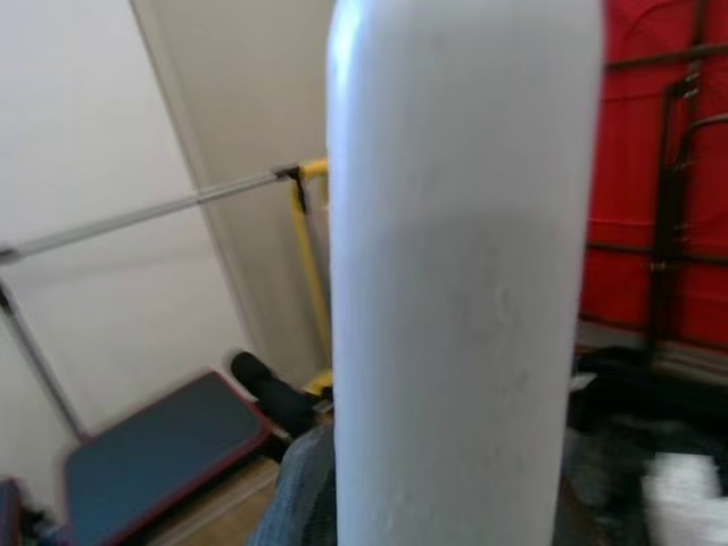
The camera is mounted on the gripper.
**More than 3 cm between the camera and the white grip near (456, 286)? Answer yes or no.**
Yes

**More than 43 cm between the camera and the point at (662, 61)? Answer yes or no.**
Yes

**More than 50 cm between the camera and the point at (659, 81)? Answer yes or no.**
Yes

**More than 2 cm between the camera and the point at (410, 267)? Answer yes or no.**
Yes

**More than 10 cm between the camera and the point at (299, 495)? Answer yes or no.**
No

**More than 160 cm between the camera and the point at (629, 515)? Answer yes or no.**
No

